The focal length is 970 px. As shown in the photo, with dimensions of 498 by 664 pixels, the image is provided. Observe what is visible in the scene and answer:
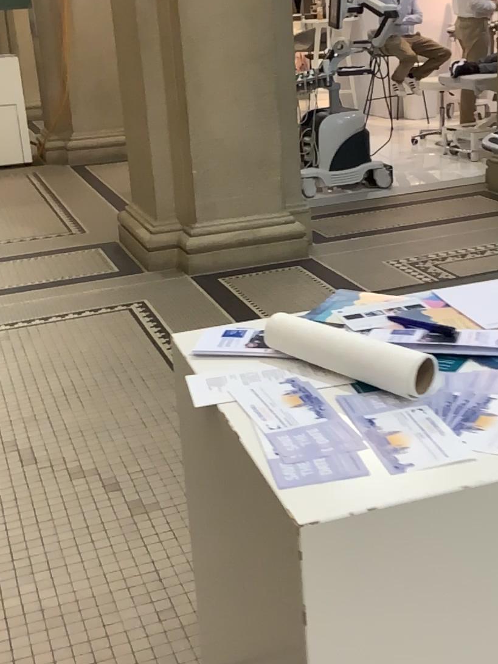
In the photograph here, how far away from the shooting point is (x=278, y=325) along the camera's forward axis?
1343mm

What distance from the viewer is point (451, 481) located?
0.99m

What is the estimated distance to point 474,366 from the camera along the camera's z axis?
126 centimetres

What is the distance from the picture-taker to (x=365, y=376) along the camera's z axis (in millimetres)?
1222

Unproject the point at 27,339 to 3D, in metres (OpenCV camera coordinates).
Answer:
(-1.01, 0.03, 4.49)

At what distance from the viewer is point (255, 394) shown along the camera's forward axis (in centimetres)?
125

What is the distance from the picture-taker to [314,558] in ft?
3.14

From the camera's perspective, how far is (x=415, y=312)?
144 cm

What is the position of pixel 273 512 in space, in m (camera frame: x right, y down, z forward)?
(0.03, 0.18, 0.99)

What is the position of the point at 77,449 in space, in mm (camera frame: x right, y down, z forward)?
(-590, 401, 3415)

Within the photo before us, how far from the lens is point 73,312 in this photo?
4813mm

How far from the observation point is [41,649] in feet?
7.87
